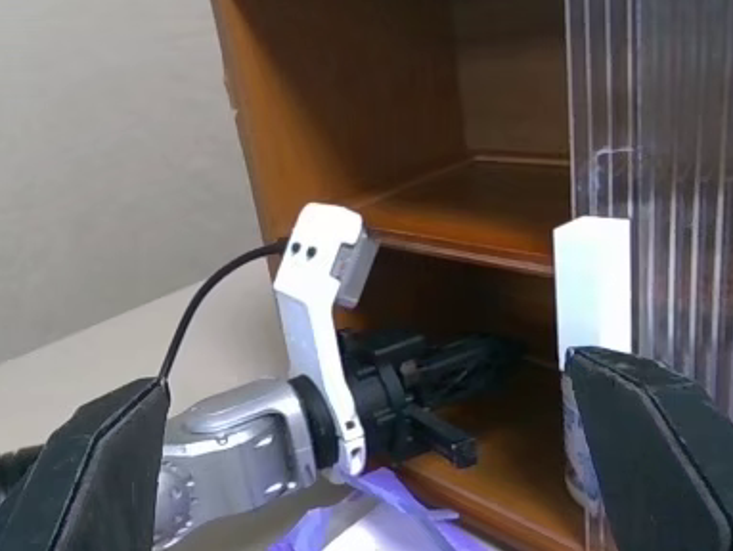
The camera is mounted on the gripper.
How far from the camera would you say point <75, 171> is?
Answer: ~91.1 centimetres
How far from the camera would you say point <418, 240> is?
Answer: ~38.9 centimetres
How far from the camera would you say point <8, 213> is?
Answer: ~86.2 centimetres
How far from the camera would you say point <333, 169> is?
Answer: ~48.6 centimetres
